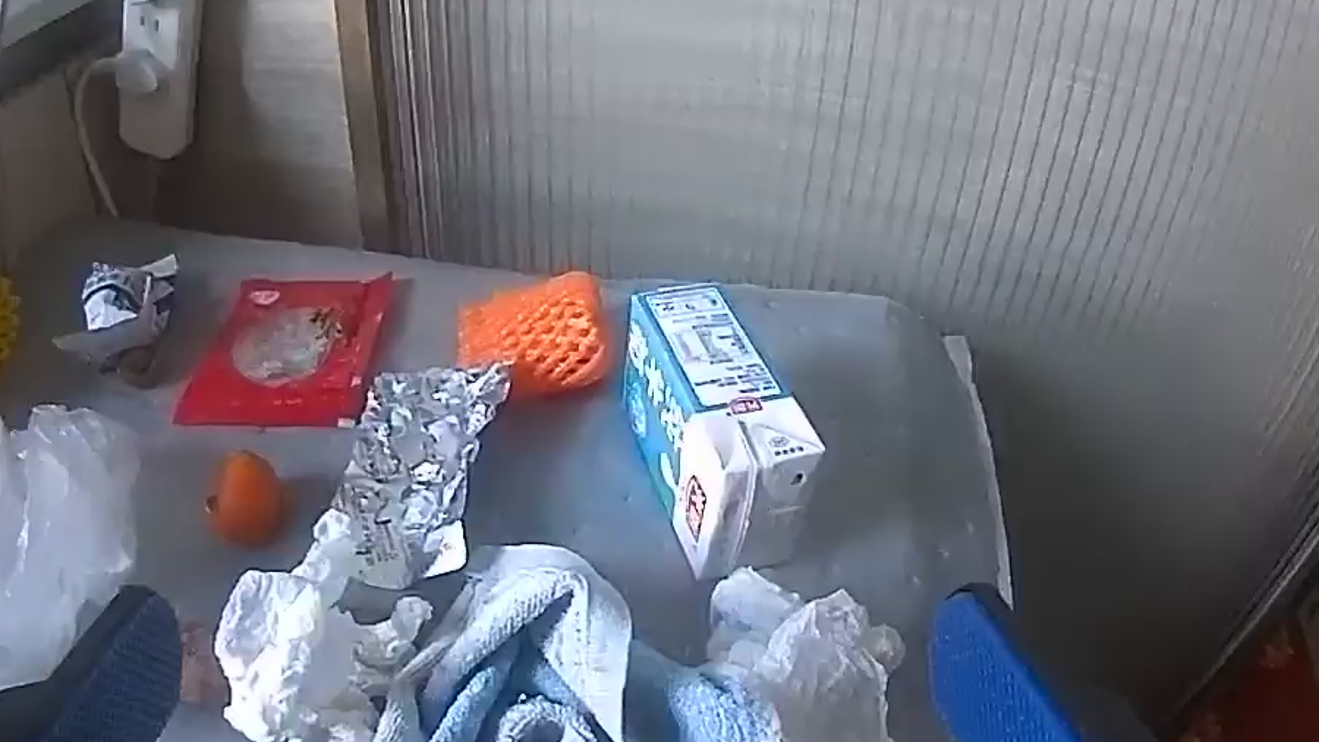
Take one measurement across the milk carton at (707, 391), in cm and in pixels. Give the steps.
Real size ≈ 12.0 cm
Opposite edges: (664, 287), (779, 562)
Size in the image = √((779 - 664)² + (562 - 287)²) = 298 px
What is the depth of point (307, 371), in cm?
41.9
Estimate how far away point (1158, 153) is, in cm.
42.4
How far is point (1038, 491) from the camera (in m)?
0.579
